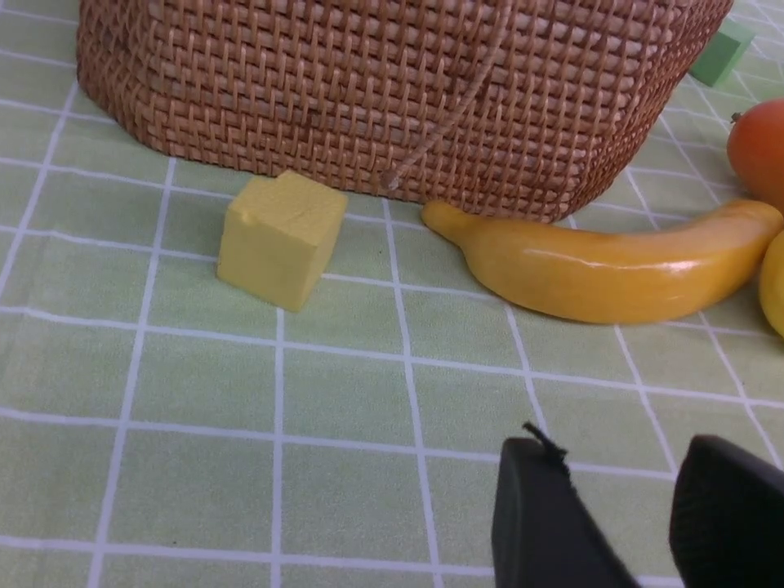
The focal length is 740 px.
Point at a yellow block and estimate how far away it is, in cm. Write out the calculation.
Pixel: (282, 238)
Endpoints: (253, 295), (302, 176)
Size in pixels = sqrt((302 - 253)**2 + (295 - 176)**2) = 129 px
True size ~ 4.7 cm
Depth = focal length * true size / size in pixels = 740 * 4.7 / 129 = 27.0 cm
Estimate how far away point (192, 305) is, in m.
0.262
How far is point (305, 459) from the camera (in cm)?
23.1
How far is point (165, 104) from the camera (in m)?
0.291
